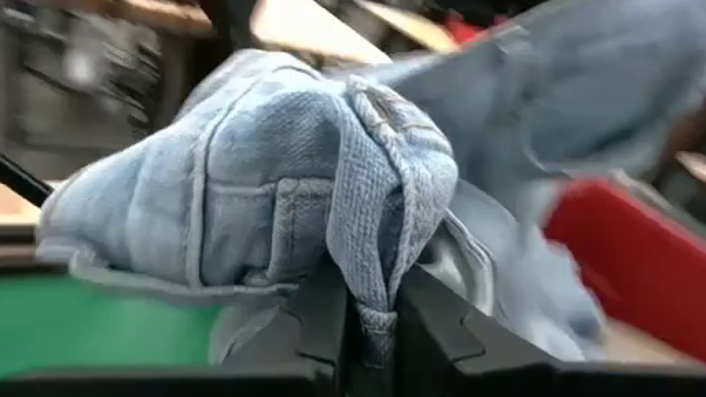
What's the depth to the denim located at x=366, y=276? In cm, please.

9.0 centimeters

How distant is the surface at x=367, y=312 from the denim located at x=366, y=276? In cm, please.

0.7 centimeters

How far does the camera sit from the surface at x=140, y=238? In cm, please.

11.3 centimeters

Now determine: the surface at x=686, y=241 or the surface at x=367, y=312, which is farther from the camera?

the surface at x=686, y=241

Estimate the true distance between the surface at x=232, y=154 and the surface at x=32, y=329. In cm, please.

49.9 centimeters

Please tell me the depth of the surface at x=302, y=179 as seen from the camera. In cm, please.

10.5 centimeters

